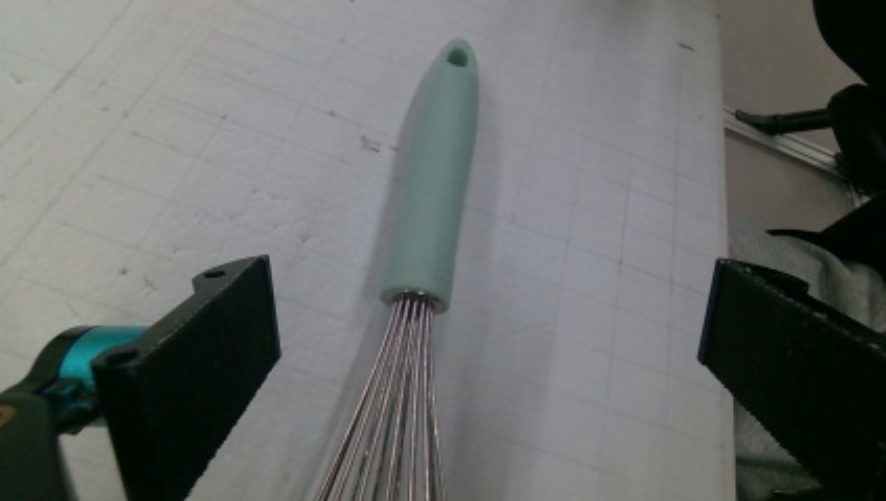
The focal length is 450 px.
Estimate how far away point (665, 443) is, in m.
0.15
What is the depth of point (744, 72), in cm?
126.8
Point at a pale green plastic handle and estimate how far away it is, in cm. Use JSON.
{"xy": [435, 157], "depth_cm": 15.6}
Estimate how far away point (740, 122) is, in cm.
117.6
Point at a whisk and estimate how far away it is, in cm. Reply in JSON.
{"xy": [385, 466], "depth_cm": 13.1}
